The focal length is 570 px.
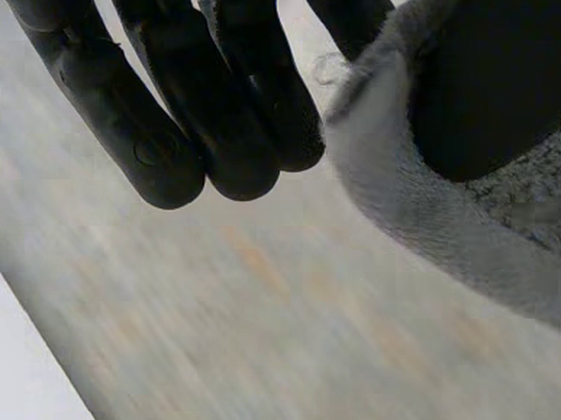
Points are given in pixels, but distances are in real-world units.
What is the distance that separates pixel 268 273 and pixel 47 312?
0.829 ft

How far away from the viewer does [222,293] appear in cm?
55.3

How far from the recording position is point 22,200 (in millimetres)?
658

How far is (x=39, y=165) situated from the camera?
2.163 feet

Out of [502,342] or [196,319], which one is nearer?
[502,342]

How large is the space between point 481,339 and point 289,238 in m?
0.195

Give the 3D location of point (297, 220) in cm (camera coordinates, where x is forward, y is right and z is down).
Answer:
(54.5, 1.7, 1.0)

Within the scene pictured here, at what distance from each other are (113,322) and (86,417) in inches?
3.81

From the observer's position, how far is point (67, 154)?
2.128 feet

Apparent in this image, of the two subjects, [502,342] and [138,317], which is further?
[138,317]

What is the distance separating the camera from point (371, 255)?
517 mm

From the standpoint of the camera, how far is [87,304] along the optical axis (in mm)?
599

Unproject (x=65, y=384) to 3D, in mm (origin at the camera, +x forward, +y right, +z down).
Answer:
(589, -219, 178)

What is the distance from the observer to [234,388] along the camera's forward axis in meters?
0.529

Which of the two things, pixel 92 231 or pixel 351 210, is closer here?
pixel 351 210

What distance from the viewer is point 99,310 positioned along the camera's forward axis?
593 mm

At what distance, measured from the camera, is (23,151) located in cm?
67.1

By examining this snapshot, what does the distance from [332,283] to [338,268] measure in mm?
14

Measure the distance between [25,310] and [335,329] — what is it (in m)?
0.345

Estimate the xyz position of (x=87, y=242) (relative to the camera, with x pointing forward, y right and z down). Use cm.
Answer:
(61.6, -20.5, 3.5)

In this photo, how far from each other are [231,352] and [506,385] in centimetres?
24.5
